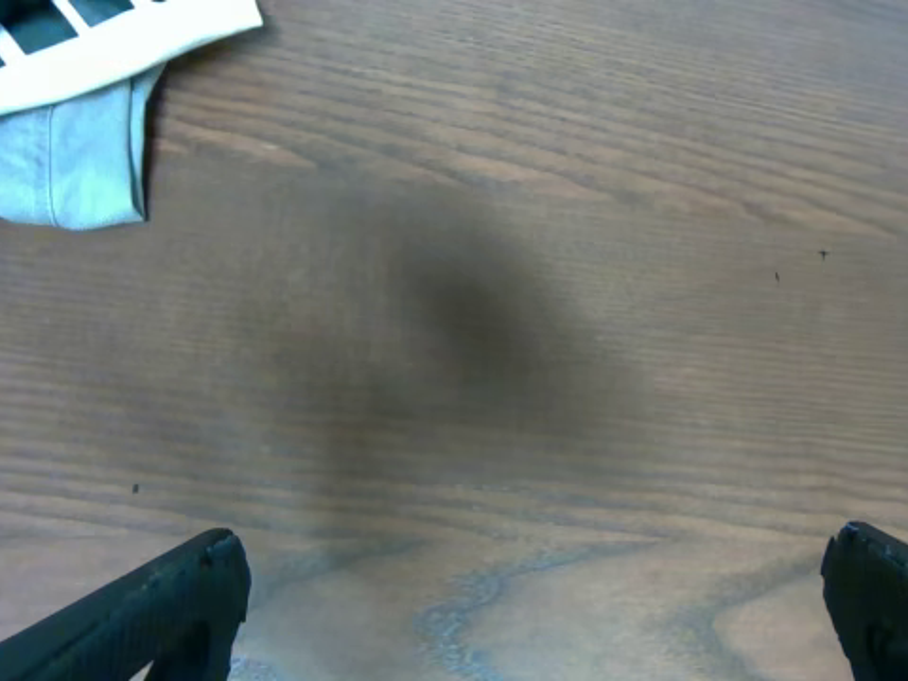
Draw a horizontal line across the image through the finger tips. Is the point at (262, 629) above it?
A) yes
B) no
B
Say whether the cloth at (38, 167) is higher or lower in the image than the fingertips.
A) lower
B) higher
B
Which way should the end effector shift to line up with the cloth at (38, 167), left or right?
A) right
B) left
B
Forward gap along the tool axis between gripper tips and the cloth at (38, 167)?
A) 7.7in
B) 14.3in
A
